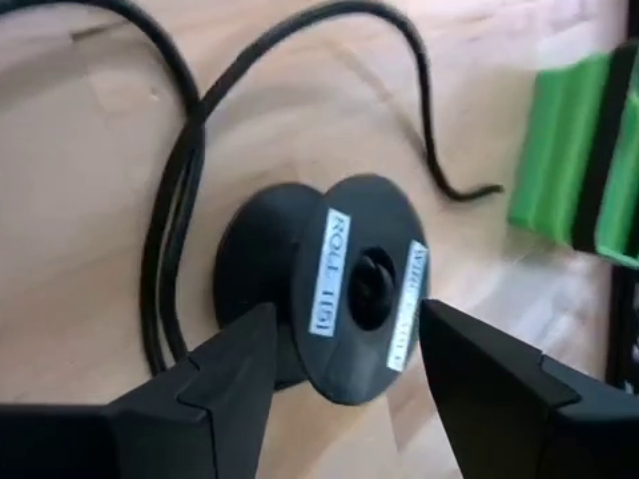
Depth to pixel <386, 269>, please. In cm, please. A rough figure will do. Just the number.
14
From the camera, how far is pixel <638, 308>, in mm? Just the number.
438
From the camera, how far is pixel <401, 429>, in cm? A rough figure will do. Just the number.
23
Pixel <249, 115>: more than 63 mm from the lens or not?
Yes.
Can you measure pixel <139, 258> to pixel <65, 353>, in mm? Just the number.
32
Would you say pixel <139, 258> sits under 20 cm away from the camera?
Yes.
